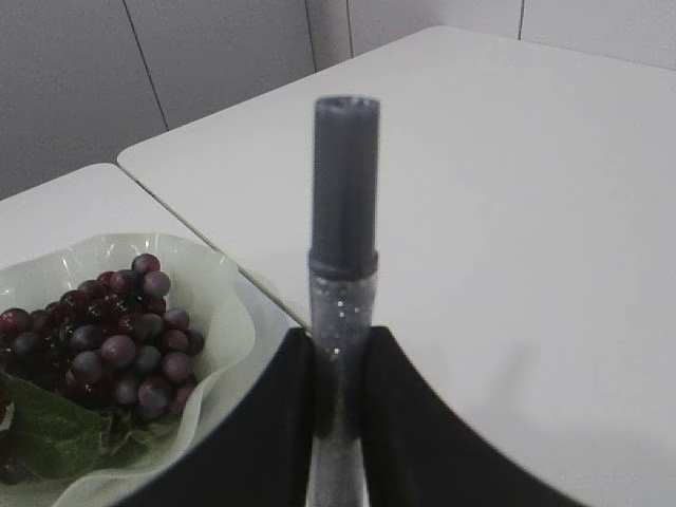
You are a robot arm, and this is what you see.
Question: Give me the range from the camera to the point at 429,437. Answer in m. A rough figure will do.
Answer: 0.07 metres

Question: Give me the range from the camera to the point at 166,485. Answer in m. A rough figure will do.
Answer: 0.06 metres

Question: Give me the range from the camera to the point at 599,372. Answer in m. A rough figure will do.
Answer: 0.32 metres

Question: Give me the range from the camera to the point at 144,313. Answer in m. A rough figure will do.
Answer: 0.34 metres

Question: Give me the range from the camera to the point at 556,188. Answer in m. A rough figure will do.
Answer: 0.48 metres

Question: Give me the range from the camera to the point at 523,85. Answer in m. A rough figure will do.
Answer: 0.67 metres

